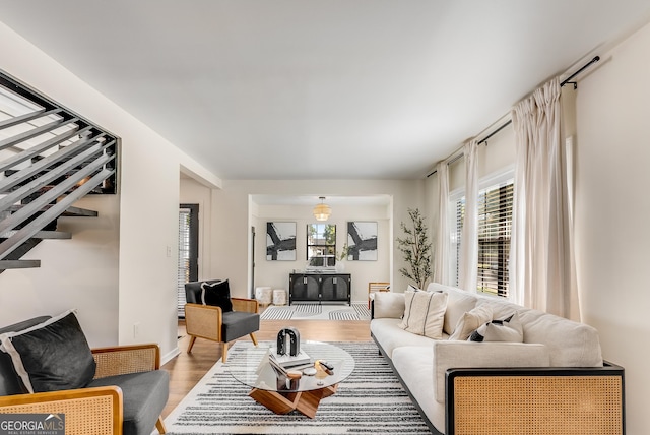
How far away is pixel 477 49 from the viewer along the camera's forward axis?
2.26 metres

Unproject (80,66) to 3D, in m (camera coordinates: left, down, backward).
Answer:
(1.62, -1.00, -2.48)

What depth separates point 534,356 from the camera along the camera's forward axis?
205 centimetres

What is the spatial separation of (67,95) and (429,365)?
312cm

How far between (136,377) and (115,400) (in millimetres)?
546

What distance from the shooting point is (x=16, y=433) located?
1.75 metres

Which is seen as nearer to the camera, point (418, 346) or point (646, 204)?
point (646, 204)

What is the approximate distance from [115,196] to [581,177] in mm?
3618

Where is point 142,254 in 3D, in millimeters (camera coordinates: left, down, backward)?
(1731, 352, -3551)

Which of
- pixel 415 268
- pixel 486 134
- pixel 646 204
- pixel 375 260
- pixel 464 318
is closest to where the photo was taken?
pixel 646 204

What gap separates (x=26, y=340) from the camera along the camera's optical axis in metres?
1.92

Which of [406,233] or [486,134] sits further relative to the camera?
[406,233]

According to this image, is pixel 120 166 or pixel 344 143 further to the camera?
pixel 344 143

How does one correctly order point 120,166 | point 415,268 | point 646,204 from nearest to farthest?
point 646,204 → point 120,166 → point 415,268

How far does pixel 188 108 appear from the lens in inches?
126

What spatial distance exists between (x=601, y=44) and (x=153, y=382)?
335cm

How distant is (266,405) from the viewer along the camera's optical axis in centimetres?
279

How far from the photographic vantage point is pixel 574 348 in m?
2.06

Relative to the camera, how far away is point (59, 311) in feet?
10.1

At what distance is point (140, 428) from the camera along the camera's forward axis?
1900 millimetres

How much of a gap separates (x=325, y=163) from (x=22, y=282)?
3617 millimetres

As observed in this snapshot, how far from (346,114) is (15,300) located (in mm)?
3137

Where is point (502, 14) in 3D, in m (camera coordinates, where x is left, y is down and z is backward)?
(-0.90, -1.03, -1.91)
